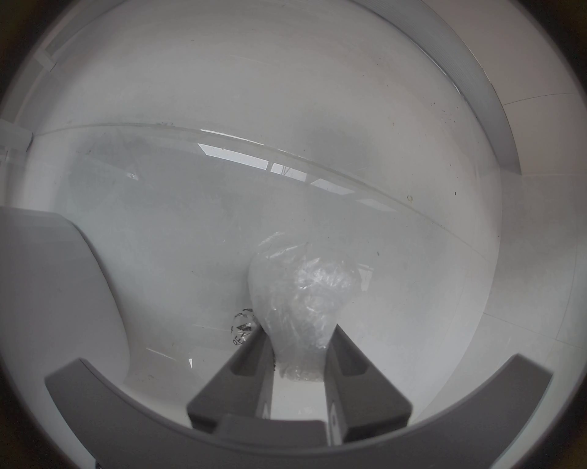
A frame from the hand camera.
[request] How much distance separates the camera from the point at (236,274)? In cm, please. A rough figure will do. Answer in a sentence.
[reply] The distance between the lens and the point at (236,274) is 10 cm.
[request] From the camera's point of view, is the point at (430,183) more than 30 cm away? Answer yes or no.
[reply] no
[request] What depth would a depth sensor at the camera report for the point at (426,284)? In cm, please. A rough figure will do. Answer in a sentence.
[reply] Measured from the camera, the point at (426,284) is 16 cm away.
